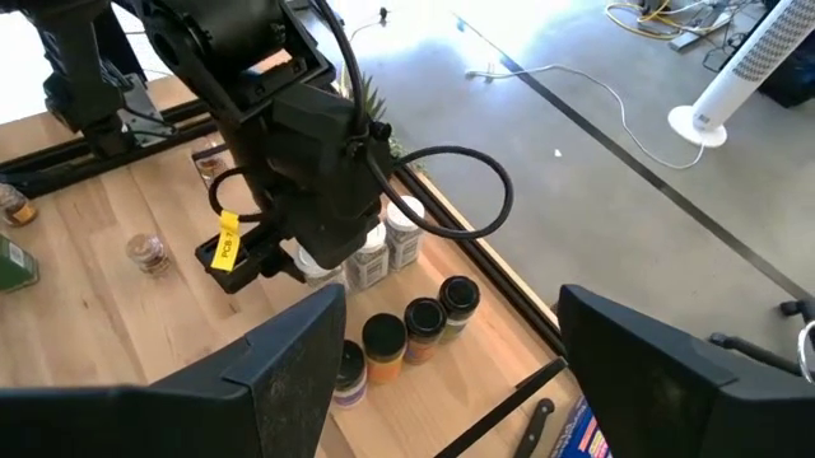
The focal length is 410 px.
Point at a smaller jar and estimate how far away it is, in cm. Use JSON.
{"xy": [425, 317], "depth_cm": 42.2}
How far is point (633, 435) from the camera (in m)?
0.07
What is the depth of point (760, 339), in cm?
149.7
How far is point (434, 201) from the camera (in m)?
0.68
